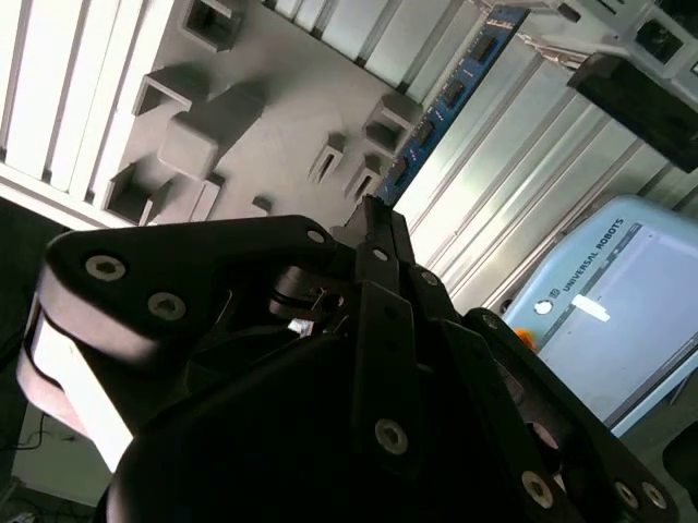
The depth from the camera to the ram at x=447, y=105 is 16.5 cm.
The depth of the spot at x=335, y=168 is 37.8 cm.
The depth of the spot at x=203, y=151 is 23.1 cm.
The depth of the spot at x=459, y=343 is 9.7 cm.
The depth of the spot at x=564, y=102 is 35.0 cm.
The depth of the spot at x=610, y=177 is 38.2 cm.
